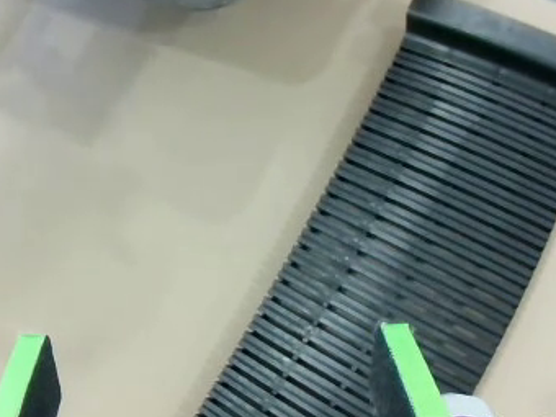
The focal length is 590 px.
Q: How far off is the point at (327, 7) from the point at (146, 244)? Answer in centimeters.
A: around 28.5 centimeters
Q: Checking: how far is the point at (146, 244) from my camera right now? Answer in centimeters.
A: around 53.5 centimeters
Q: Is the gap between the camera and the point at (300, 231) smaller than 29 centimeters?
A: no
